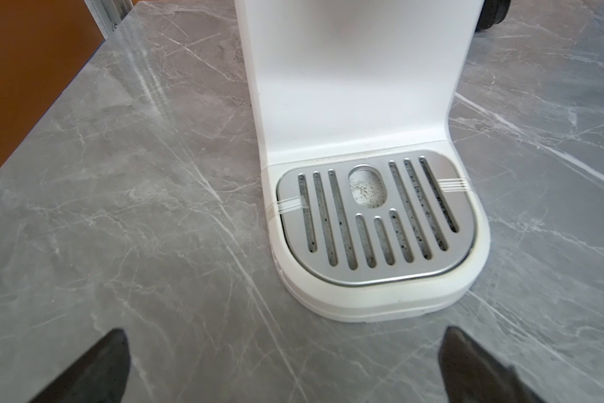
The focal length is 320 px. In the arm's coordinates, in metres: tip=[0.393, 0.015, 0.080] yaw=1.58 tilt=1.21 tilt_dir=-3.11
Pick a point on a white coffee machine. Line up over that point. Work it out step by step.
White coffee machine: at (383, 207)
Spot straight below the gripper: (296, 388)
Gap right in the image ≈ 0.049 m
Gap up in the image ≈ 0.072 m
Image right, in the arm's axes = (cos(yaw), sin(yaw)) = (cos(1.58), sin(1.58)) = (-0.009, 1.000)
Image up, in the arm's axes = (-sin(yaw), cos(yaw)) = (-1.000, -0.009)
Move = gap right × image right + gap up × image up = 0.049 × (-0.009, 1.000) + 0.072 × (-1.000, -0.009) = (-0.072, 0.048) m
Target = tip + move = (0.393, 0.015) + (-0.072, 0.048) = (0.321, 0.063) m
Distance to move = √((-0.072)² + 0.048²) = 0.087 m
Lined up before moving (within 0.02 m)? 0.087 ≥ 0.02, so no
